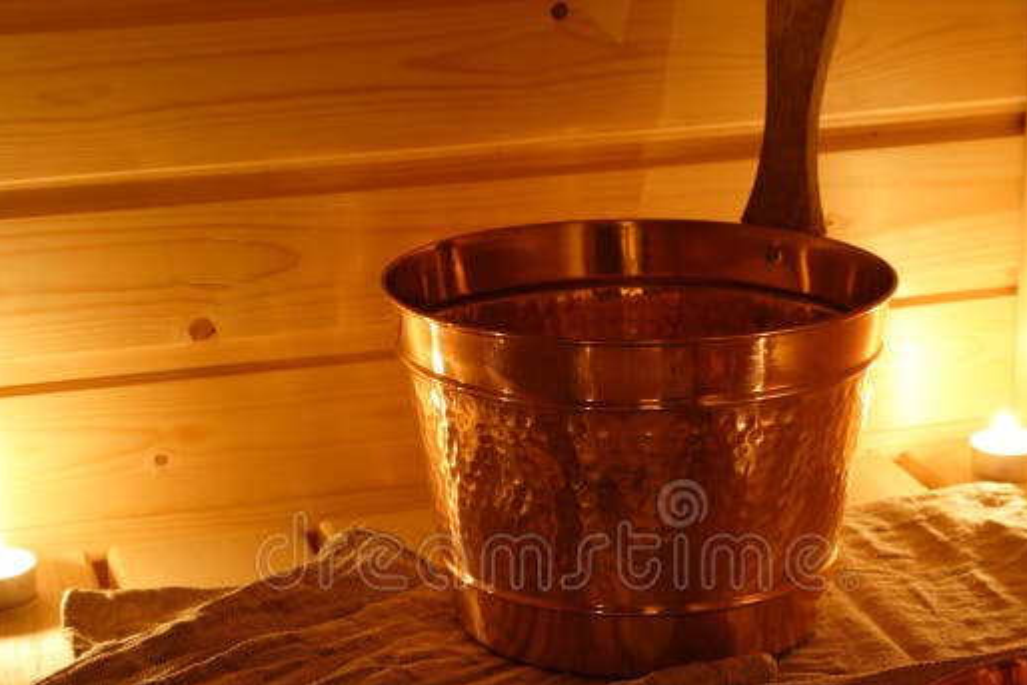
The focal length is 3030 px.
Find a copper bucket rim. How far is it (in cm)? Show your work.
Location: (624, 276)
Edges: (380, 280), (896, 280)
Apparent span = 896 - 380 = 516 px
Real span ~ 19.6 cm
Distance = focal length * real span / apparent span = 3030 * 19.6 / 516 = 115.1 cm
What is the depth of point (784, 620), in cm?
115.3
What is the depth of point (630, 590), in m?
1.119
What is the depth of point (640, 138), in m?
1.327
